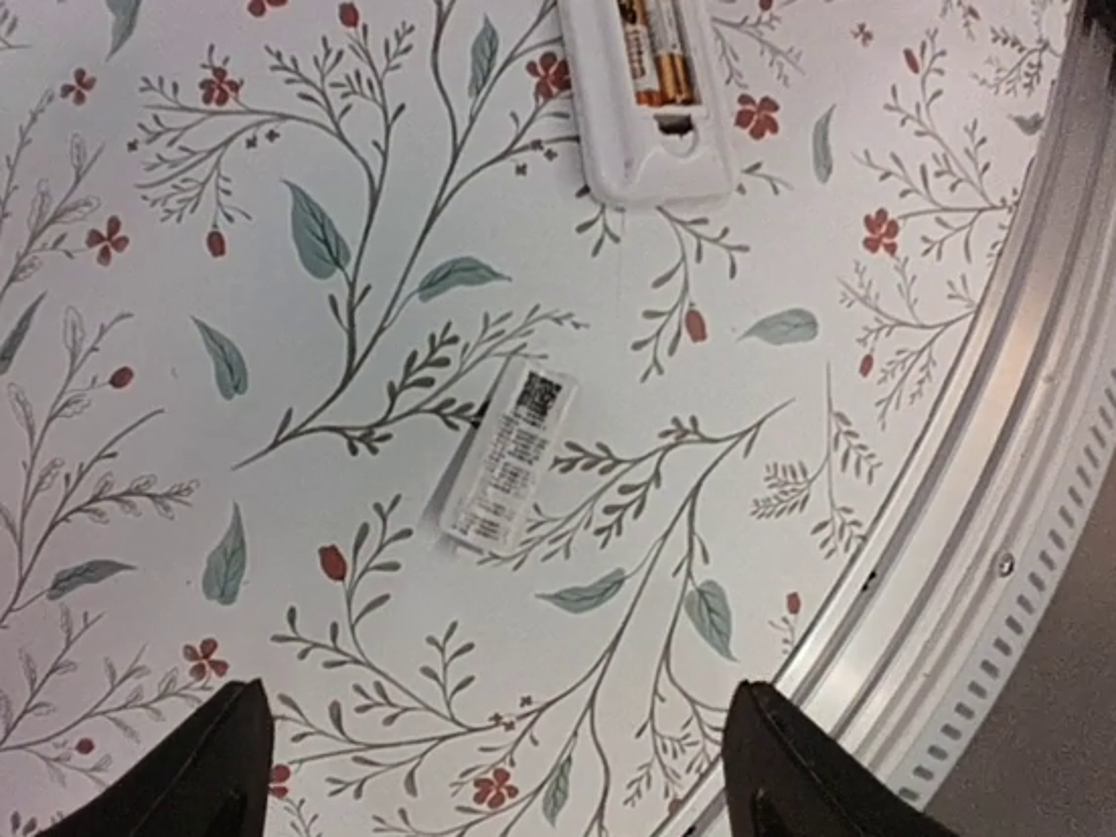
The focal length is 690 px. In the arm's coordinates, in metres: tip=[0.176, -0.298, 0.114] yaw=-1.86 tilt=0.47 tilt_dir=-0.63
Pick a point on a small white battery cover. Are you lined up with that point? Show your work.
Small white battery cover: pixel (495, 487)
Going straight down, the gripper lands at: (437, 550)
Offset right in the image: about 0.017 m
Offset up in the image: about 0.019 m
Image right, in the arm's axes = (cos(yaw), sin(yaw)) = (cos(-1.86), sin(-1.86)) = (-0.285, -0.958)
Image up, in the arm's axes = (-sin(yaw), cos(yaw)) = (0.958, -0.285)
Move = offset right * image right + offset up * image up = 0.017 * (-0.285, -0.958) + 0.019 * (0.958, -0.285) = (0.013, -0.022) m
New position = tip + move = (0.176, -0.298) + (0.013, -0.022) = (0.189, -0.320) m
Distance to move = sqrt(0.013^2 + (-0.022)^2) = 0.026 m
Lined up (within 0.02 m)? 0.026 >= 0.02, so no
